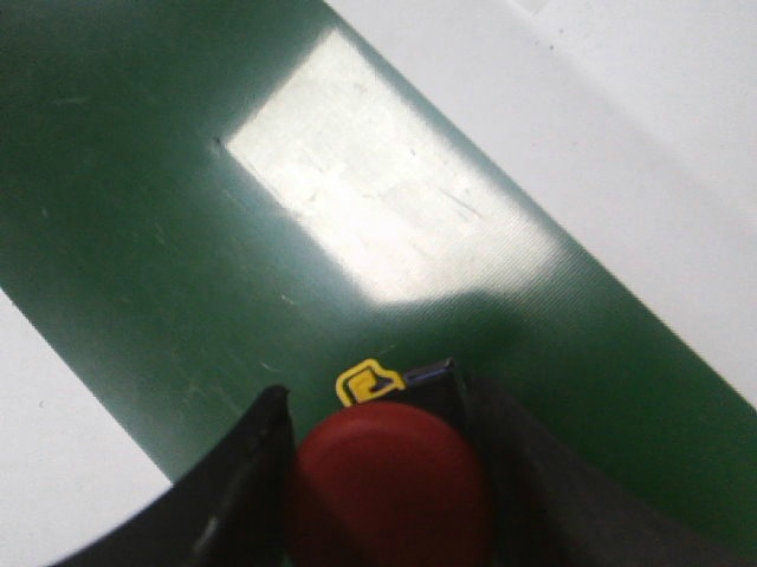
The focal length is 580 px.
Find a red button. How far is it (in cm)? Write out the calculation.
Pixel: (387, 489)
Edges: (288, 484), (486, 484)
Size in pixels = 486 − 288 = 198 px
Physical size ≈ 3.4 cm
Depth = focal length × physical size ÷ size in pixels = 580 × 3.4 ÷ 198 = 10.0 cm
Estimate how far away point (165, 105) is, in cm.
20.6
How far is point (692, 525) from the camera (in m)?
0.177
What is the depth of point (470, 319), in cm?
18.9
